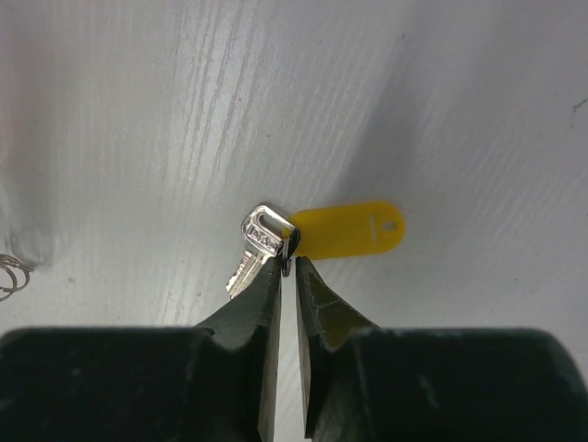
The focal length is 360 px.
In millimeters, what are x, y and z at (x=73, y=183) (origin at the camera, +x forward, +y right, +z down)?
(156, -96, -16)

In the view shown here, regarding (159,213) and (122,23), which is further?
(159,213)

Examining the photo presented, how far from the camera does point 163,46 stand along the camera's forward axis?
12.4 cm

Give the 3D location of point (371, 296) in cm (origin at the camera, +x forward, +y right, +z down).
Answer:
(15.9, 3.4, 3.3)

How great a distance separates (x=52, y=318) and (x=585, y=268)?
25.7cm

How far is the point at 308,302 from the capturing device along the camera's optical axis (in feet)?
0.313

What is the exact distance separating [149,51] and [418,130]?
97 mm

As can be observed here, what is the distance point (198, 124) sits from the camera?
5.32 inches

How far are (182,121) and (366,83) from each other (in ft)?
0.224

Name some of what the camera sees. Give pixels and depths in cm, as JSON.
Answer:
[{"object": "silver key", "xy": [257, 247], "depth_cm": 15.6}, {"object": "yellow tag", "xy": [353, 231], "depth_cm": 14.5}]

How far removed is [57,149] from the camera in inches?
5.87

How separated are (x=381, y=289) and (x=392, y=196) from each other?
0.044 m

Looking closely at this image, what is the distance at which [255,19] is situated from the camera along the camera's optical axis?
4.57 inches

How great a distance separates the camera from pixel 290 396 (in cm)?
19.9

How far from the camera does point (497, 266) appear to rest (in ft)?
0.469

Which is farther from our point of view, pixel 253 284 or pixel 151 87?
pixel 151 87

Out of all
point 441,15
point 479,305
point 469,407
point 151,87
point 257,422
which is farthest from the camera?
point 479,305

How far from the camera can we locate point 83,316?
195mm
